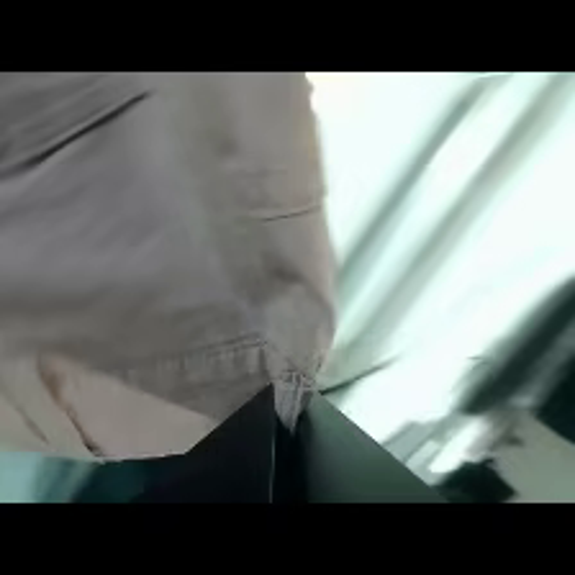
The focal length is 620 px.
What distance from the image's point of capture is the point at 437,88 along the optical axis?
34.5 centimetres

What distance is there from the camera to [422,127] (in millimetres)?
357

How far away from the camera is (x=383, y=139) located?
34.3cm

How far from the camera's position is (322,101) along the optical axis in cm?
29.5
